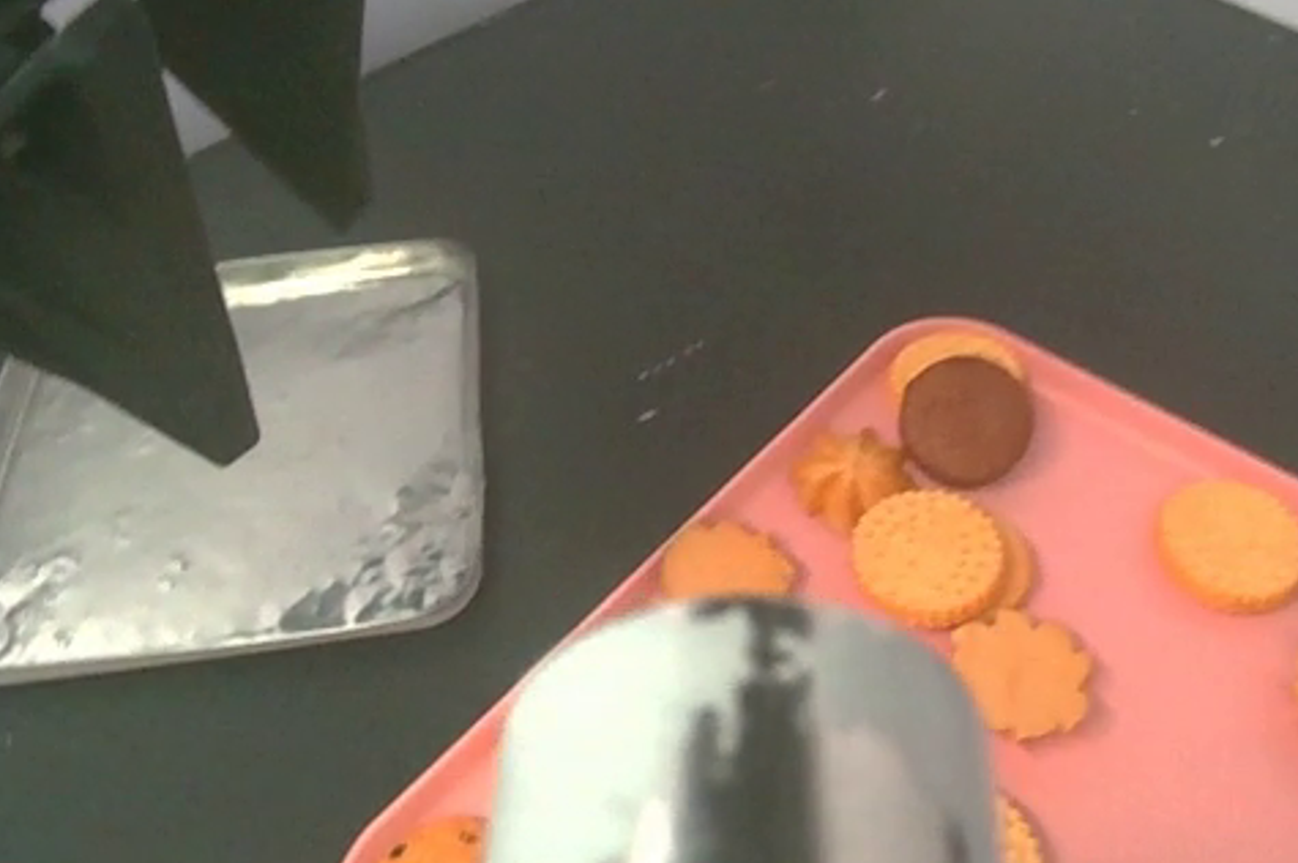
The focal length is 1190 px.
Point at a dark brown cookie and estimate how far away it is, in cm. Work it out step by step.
Pixel: (963, 421)
Edges: (900, 421), (1031, 421)
Size in the image = 1031 - 900 = 131 px
Real size ~ 4.3 cm
Distance = focal length * real size / size in the image = 1190 * 4.3 / 131 = 39.1 cm
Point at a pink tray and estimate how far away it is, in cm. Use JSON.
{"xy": [1228, 839], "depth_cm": 32.1}
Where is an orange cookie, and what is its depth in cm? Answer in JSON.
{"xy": [1228, 531], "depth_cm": 37.6}
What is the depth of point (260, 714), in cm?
36.5
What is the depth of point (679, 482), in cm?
41.8
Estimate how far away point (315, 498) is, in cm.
41.7
